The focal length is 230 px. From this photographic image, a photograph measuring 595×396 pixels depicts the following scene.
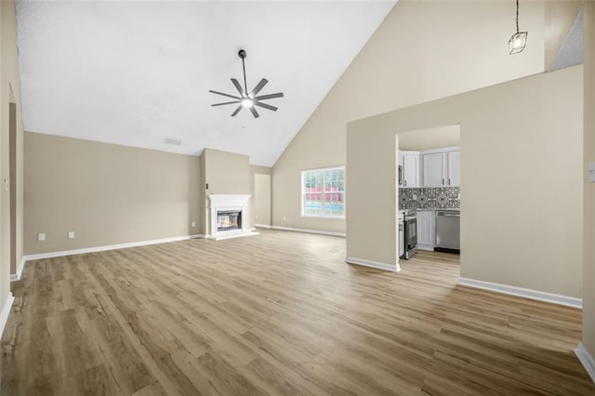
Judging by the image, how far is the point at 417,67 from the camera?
4926 millimetres

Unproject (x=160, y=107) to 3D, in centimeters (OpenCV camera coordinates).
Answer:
(-301, -199, 504)

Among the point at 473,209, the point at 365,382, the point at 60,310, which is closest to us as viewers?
the point at 365,382

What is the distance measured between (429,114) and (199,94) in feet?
15.0

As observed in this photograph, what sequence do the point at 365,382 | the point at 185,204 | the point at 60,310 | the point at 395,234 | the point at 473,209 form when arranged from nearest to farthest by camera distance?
the point at 365,382 < the point at 60,310 < the point at 473,209 < the point at 395,234 < the point at 185,204

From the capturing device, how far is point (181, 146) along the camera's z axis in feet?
20.6

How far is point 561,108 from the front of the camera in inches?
95.7

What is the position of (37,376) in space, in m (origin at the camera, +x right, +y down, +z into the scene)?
(-1.61, 1.11, 1.42)

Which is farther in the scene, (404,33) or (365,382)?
(404,33)

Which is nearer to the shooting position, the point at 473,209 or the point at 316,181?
the point at 473,209

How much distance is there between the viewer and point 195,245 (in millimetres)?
5613

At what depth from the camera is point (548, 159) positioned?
2.48 m

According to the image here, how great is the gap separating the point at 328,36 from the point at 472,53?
9.34 ft

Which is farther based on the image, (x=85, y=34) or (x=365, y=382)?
(x=85, y=34)

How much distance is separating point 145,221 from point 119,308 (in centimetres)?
402

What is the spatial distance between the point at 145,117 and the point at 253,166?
152 inches

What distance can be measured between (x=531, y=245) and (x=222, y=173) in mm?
6862

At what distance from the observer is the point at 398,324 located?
1994 mm

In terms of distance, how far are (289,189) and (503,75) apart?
615 centimetres

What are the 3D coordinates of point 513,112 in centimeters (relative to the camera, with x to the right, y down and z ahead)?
(250, -99, 265)

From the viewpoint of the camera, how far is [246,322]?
2.07 meters

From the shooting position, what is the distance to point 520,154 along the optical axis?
2623 millimetres

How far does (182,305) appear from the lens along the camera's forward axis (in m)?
2.41
